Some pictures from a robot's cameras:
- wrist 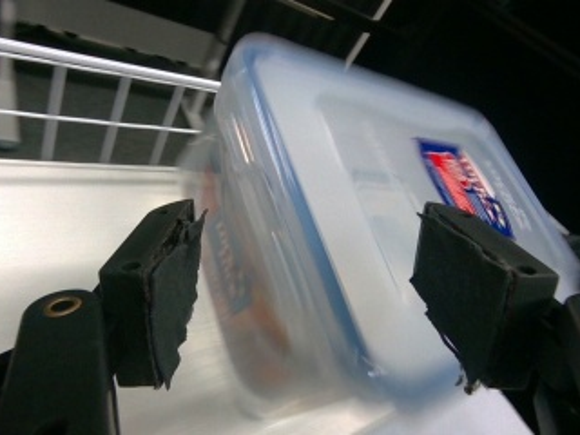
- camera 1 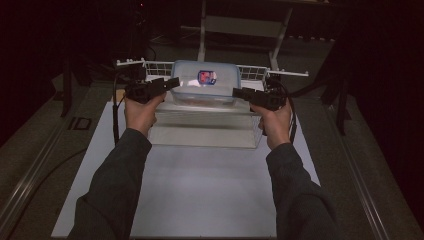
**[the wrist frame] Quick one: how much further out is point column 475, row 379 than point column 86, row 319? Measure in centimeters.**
Point column 475, row 379 sits 2 cm further back.

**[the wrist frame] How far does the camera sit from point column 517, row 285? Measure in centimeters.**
It's 7 cm away.

